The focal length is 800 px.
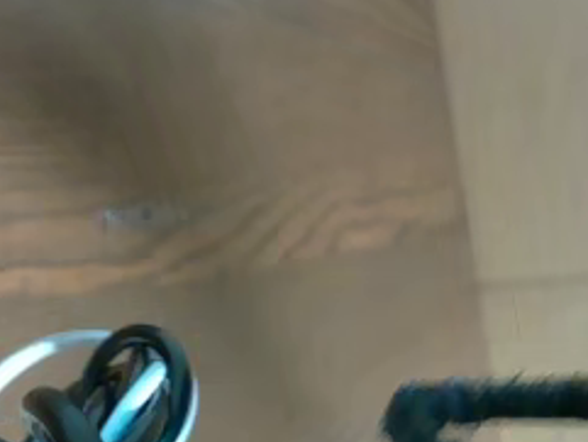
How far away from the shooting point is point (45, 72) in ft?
1.480

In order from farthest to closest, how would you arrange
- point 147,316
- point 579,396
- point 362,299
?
1. point 362,299
2. point 147,316
3. point 579,396

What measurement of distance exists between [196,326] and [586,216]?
0.484m

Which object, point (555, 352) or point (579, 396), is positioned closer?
point (579, 396)

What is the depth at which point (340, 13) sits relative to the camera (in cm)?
75.6

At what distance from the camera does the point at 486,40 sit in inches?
35.64

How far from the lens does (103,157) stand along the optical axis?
1.573ft

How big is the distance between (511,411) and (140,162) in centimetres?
33.3

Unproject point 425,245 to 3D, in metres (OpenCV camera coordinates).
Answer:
(0.124, 0.026, 0.829)

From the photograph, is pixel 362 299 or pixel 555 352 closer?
pixel 362 299

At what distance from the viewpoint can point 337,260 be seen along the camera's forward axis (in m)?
0.688

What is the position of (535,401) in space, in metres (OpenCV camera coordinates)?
(0.064, 0.050, 0.229)

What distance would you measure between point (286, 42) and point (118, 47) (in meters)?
0.200

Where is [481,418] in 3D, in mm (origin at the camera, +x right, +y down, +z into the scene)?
(49, 54, 224)

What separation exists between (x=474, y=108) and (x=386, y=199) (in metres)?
0.197

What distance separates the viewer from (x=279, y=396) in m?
0.590

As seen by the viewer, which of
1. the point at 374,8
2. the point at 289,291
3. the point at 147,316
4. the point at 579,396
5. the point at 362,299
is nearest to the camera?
the point at 579,396

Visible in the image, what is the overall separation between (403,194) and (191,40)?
1.014ft

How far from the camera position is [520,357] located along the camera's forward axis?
2.952ft

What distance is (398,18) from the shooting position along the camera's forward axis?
0.856 meters

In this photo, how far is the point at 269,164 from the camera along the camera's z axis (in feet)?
2.056

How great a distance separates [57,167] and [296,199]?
24.3 centimetres

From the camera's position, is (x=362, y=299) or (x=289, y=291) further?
(x=362, y=299)
